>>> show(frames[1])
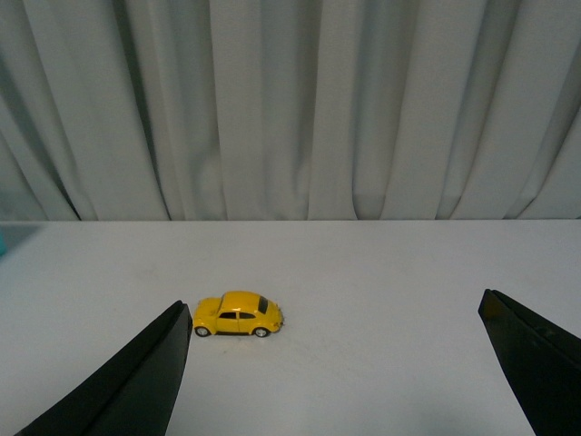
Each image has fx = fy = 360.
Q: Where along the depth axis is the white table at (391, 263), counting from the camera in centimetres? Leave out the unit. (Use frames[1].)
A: 53.0
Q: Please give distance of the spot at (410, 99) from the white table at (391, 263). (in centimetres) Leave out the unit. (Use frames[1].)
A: 23.1
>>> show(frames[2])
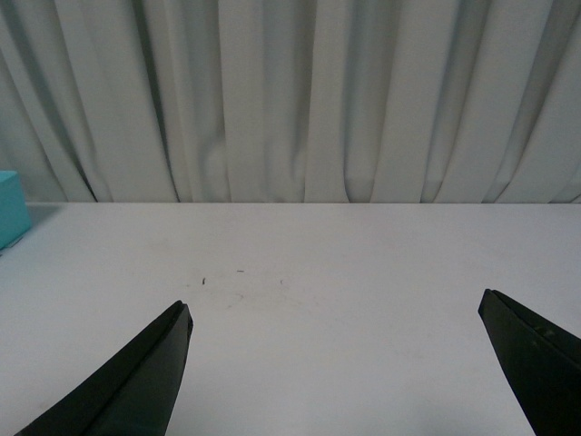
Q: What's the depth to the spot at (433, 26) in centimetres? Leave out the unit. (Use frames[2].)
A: 47.1
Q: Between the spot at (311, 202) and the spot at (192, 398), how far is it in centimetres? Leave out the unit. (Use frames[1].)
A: 34.8
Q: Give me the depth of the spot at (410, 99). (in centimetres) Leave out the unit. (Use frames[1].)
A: 48.4
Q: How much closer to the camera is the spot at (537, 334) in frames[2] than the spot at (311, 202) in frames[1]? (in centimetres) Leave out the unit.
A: 52.2
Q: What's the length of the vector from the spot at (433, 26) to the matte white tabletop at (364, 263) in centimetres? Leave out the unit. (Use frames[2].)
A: 33.4
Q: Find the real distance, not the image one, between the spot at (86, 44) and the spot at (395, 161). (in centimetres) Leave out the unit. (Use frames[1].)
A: 44.8
